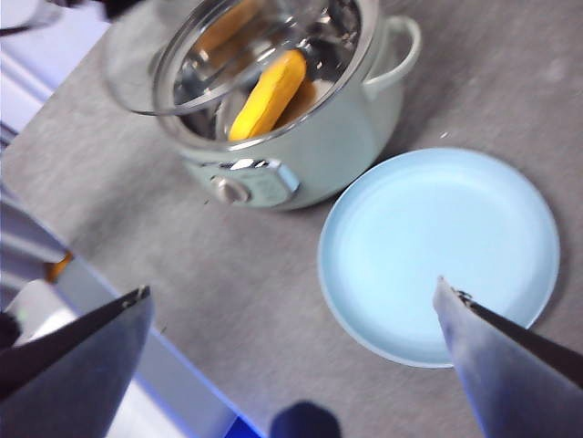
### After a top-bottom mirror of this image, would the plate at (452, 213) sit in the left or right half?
Right

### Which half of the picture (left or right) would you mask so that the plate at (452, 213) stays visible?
Left

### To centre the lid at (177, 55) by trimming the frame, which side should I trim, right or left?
Right

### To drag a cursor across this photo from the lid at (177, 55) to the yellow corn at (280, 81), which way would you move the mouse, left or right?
Right

